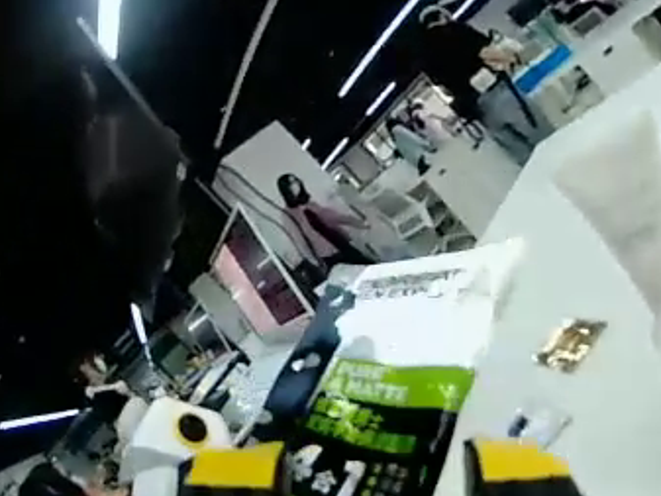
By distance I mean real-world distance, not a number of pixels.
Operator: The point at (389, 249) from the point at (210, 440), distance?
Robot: 348.8 cm
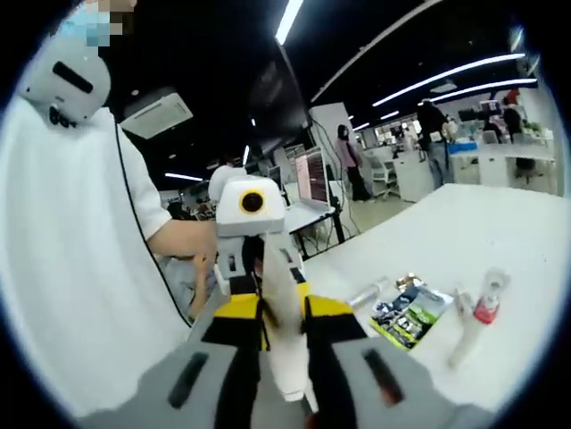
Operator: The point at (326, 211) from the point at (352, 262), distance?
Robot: 22.4 cm
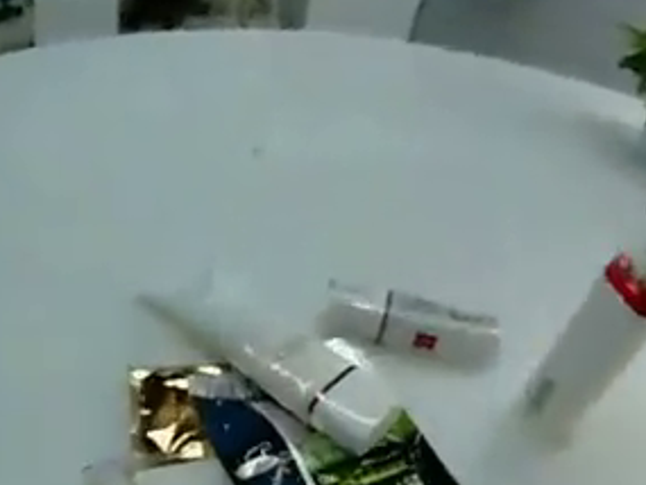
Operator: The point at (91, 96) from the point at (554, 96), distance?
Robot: 98.0 cm
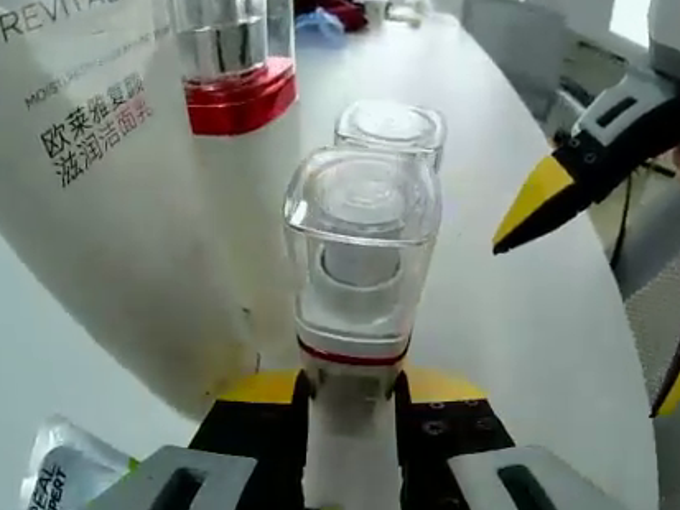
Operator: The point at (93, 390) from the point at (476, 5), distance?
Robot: 151.0 cm
